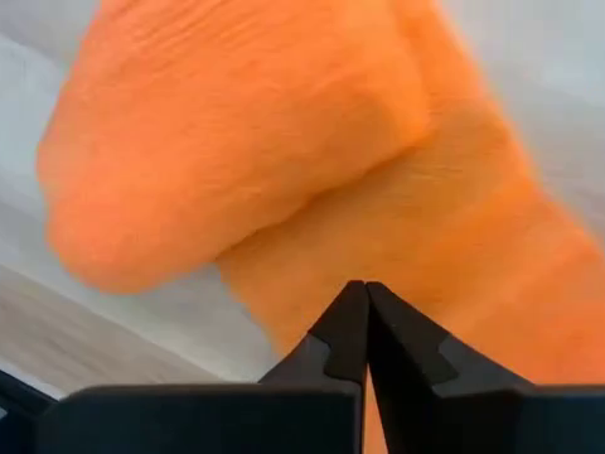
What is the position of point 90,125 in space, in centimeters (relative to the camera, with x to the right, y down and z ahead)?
(-5.5, -2.7, 11.1)

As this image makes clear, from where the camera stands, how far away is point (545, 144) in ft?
0.352

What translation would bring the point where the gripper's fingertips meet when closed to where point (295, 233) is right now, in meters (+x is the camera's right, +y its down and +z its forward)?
(-0.020, -0.017, 0.017)

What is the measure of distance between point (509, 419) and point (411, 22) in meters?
0.101

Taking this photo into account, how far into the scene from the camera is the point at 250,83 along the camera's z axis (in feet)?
0.322

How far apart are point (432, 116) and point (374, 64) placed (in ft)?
0.075

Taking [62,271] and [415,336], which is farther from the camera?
[62,271]

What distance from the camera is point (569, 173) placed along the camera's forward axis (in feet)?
0.353

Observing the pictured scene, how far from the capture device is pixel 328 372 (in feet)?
0.202

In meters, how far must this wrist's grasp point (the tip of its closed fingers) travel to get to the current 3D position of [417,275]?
0.019

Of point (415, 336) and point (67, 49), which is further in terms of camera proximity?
point (67, 49)

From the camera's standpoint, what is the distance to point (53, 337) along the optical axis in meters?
0.177

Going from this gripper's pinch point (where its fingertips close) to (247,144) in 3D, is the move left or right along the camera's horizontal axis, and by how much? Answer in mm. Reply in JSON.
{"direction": "left", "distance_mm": 31}

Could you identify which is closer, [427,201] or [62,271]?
[427,201]

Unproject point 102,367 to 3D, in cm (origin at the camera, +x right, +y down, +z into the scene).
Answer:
(-8.2, 5.8, 17.3)

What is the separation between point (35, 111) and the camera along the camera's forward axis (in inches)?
5.92

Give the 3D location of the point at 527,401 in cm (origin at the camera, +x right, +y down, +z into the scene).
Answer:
(2.0, 1.5, 3.4)

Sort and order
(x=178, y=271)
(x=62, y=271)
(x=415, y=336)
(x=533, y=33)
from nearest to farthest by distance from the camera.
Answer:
(x=415, y=336) < (x=533, y=33) < (x=178, y=271) < (x=62, y=271)

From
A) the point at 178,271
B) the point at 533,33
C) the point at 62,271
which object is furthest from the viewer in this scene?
the point at 62,271

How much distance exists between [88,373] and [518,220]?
176 mm

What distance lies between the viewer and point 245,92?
3.90 inches

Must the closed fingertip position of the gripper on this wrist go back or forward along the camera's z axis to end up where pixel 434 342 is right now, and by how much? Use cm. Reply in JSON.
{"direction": "back", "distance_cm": 3.8}

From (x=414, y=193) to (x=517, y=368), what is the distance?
0.062 meters

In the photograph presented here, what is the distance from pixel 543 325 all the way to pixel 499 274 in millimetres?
20

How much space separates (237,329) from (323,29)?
0.104 metres

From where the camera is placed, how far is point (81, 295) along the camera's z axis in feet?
0.546

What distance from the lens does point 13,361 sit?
187 mm
